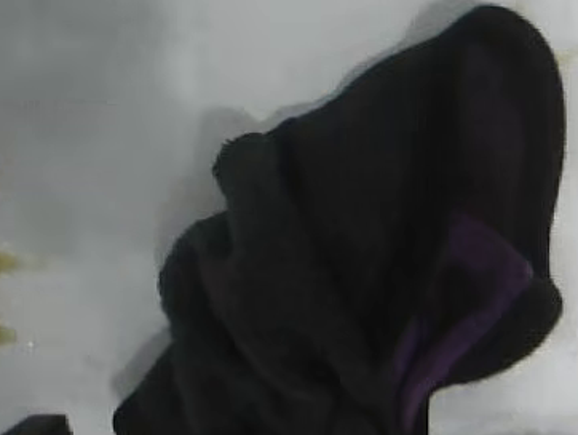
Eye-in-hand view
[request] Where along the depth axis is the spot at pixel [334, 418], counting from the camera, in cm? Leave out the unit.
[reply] 15.8
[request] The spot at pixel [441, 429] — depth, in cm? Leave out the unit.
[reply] 17.3
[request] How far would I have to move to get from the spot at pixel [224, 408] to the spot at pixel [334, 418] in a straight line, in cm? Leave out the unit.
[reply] 2.5
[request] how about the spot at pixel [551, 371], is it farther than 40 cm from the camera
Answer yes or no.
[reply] no
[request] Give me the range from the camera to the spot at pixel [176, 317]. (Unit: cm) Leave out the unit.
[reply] 17.0
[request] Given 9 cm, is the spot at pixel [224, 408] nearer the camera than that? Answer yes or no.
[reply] no
